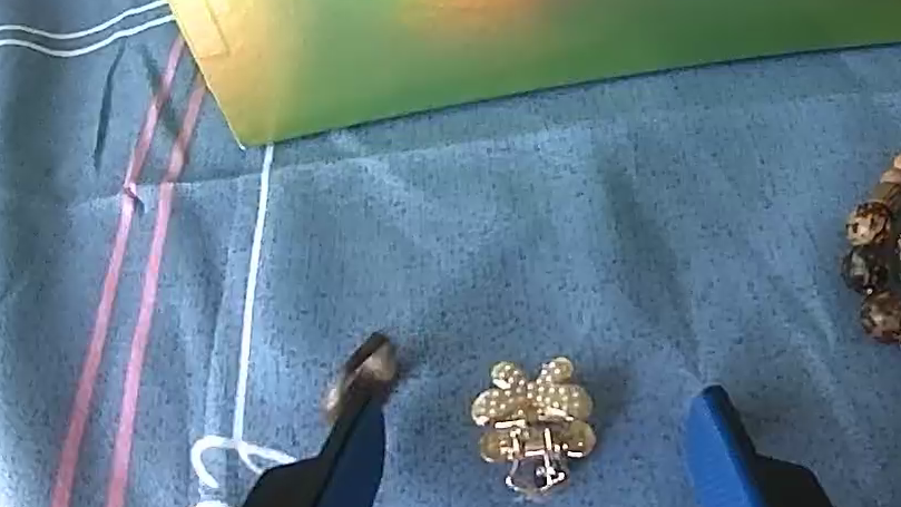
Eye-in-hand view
Input: Please work out how wide the gold pearl hair clip is.
Output: 2.2 cm
Input: distance from camera to the gold pearl hair clip?
Output: 11.8 cm
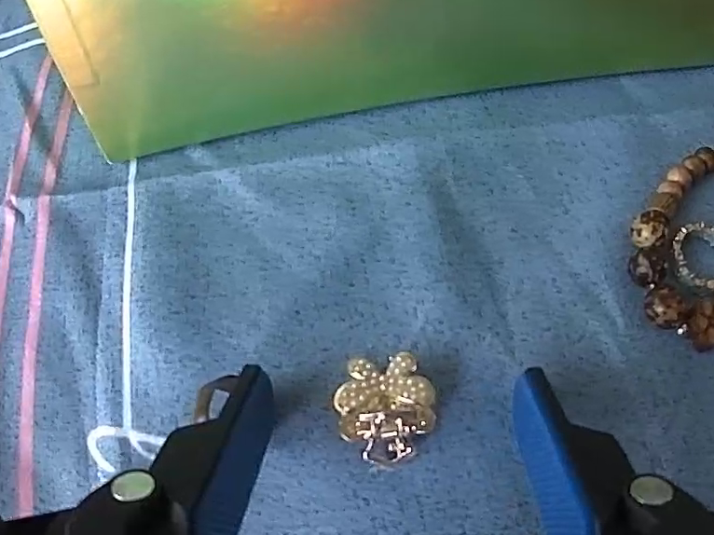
Input: Please work out how wide the pearl brooch is.
Output: 2.1 cm
Input: distance from camera to the pearl brooch?
Output: 11.6 cm
